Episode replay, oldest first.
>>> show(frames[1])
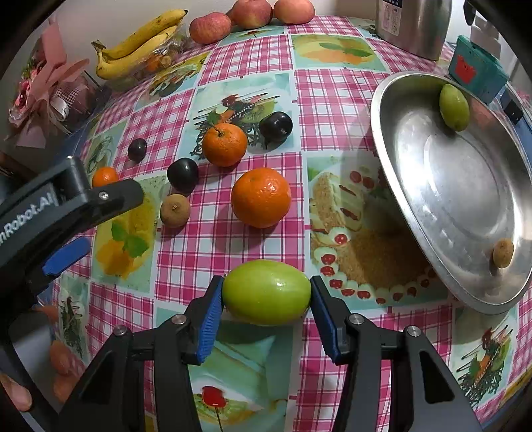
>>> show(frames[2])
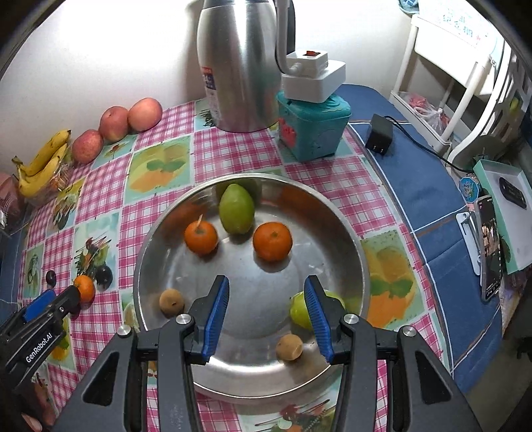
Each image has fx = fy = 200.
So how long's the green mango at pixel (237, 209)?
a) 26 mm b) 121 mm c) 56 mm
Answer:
c) 56 mm
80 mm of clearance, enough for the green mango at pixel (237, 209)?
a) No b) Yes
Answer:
b) Yes
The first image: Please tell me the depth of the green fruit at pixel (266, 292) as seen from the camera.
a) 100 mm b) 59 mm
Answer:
a) 100 mm
